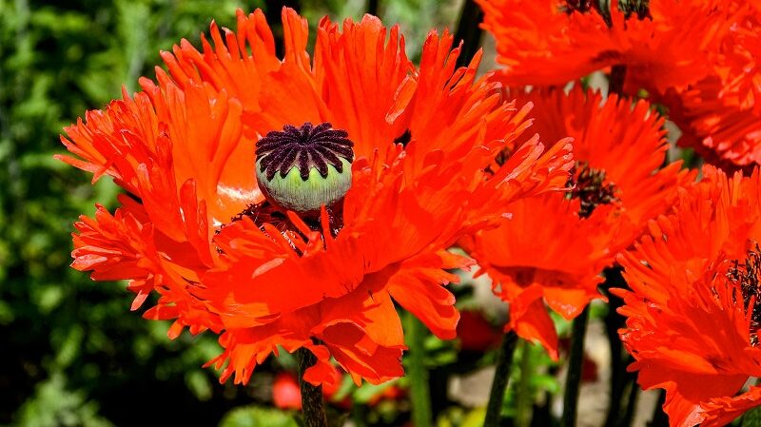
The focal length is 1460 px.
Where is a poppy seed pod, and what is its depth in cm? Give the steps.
Location: (304, 166)
Endpoints: (256, 174), (353, 159)
Apparent size = sqrt((353 - 256)^2 + (174 - 159)^2) = 98 px
Physical size: about 2.5 cm
Depth = focal length * physical size / apparent size = 1460 * 2.5 / 98 = 37.2 cm
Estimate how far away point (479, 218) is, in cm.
34.5
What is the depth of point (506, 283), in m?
0.39
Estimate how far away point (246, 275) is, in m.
0.35
